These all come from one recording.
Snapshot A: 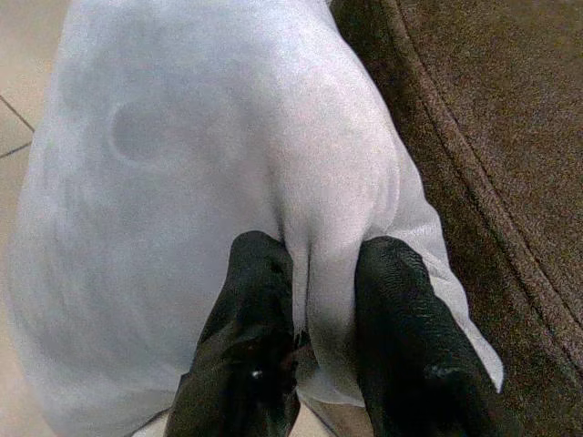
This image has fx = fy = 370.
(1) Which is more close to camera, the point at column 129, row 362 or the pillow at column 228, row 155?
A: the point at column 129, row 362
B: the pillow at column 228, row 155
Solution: B
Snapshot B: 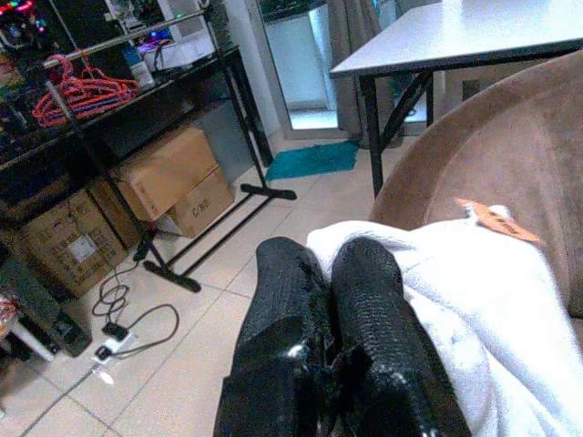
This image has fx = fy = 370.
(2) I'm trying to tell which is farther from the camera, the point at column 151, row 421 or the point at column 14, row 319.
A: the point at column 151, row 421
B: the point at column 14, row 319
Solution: B
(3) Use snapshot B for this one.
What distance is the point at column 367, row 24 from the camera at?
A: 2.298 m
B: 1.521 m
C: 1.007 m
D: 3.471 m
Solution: B
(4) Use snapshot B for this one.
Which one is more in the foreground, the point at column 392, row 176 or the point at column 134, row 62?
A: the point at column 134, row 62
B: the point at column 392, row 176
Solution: B
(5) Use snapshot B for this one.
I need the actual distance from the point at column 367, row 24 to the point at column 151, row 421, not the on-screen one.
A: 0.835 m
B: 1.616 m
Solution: B
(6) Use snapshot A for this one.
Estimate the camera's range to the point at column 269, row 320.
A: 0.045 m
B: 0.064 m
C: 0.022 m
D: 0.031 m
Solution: B
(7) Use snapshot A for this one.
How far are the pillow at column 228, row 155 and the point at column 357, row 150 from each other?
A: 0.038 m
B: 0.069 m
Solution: A
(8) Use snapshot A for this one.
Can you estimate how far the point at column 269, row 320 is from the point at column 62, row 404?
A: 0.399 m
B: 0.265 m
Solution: B
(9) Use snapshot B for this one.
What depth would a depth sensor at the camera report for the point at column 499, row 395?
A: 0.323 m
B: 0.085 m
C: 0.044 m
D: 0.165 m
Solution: B
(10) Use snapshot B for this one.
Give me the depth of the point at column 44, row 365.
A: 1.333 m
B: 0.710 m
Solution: A
